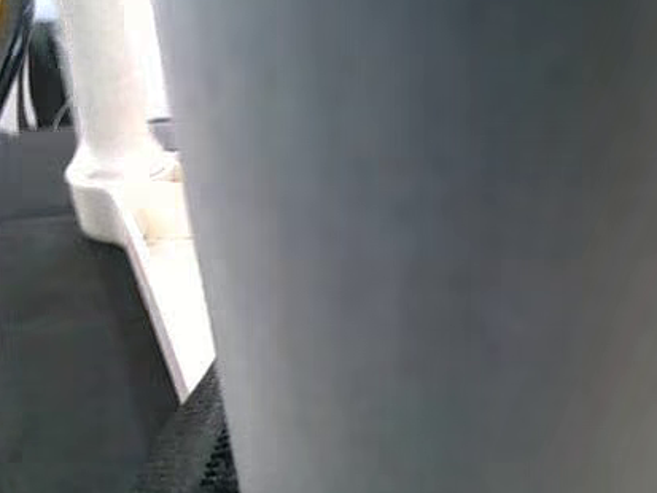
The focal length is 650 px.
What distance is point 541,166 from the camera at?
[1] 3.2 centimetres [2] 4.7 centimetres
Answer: [2]
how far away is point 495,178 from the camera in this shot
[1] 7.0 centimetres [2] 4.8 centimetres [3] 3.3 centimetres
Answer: [2]
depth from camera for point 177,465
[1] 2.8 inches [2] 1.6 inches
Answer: [1]
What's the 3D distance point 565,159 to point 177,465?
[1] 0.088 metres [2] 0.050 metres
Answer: [2]
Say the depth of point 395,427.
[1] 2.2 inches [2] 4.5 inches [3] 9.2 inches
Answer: [1]
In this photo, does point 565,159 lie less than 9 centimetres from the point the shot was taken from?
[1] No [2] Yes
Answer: [2]
